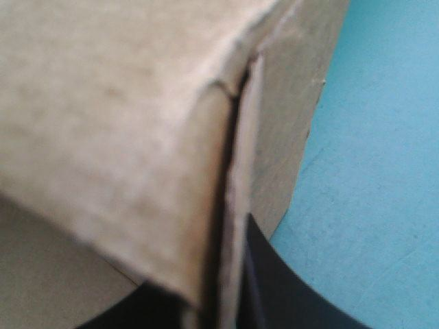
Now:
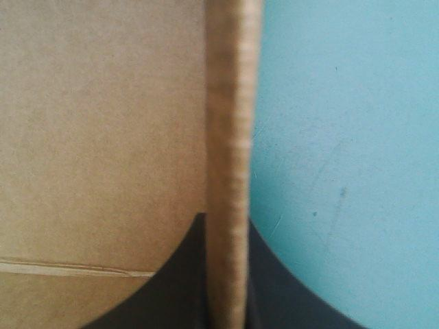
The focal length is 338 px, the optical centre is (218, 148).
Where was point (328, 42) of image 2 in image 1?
out of view
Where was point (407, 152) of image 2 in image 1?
out of view
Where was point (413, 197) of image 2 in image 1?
out of view
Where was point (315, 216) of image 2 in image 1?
out of view
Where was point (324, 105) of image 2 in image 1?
out of view
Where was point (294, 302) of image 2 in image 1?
on the gripper
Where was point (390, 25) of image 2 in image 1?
out of view
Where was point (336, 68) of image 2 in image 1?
out of view
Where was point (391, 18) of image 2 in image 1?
out of view
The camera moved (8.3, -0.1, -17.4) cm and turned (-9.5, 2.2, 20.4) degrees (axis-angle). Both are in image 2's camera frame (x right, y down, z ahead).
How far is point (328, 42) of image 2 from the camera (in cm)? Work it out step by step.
Same point in image 1: out of view, so can't triangulate
Estimated depth: about 40.8 cm
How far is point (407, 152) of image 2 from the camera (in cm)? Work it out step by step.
Same point in image 1: out of view, so can't triangulate
Estimated depth: about 36.0 cm
